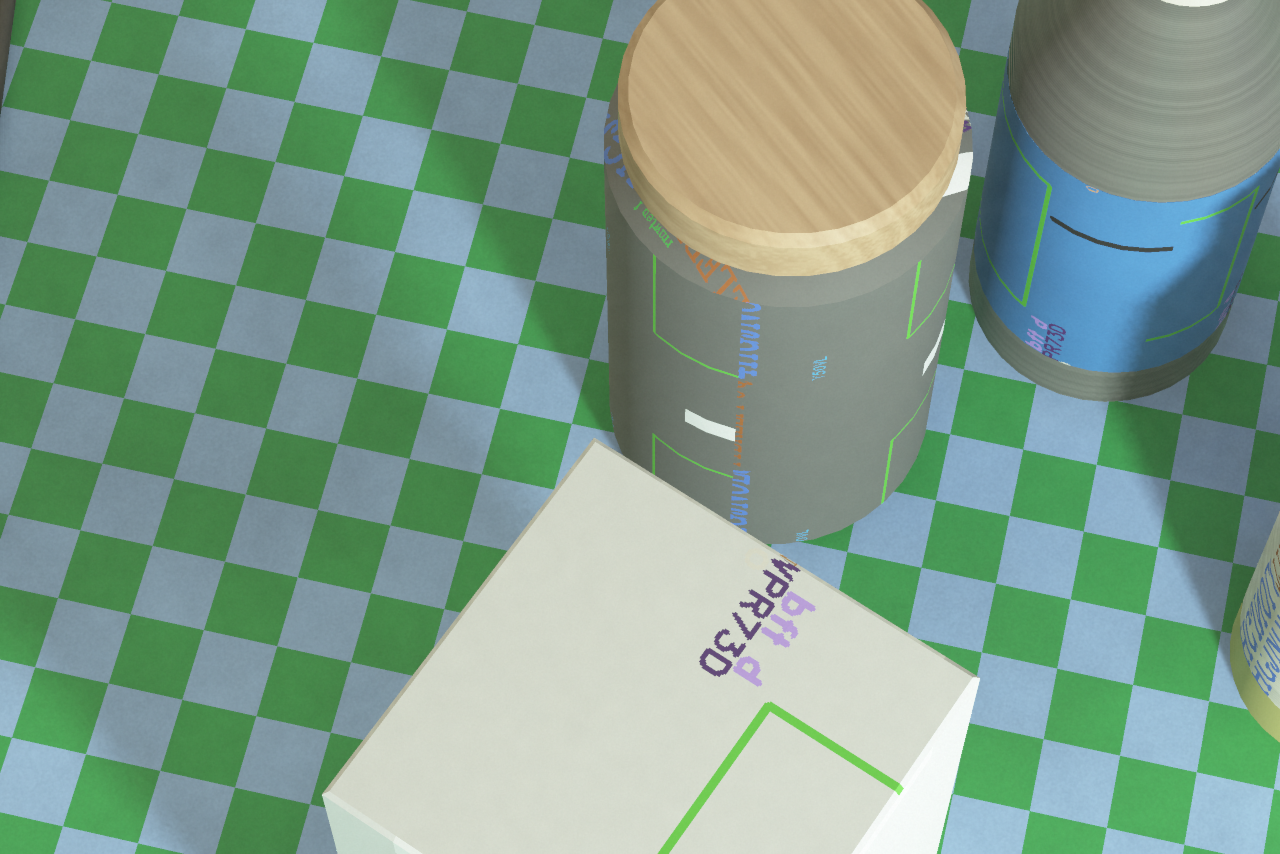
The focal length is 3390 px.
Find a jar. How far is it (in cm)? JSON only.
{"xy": [782, 251], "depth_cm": 62.0}
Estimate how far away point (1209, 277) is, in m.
0.712
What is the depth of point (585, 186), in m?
0.780
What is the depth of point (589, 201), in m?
0.778
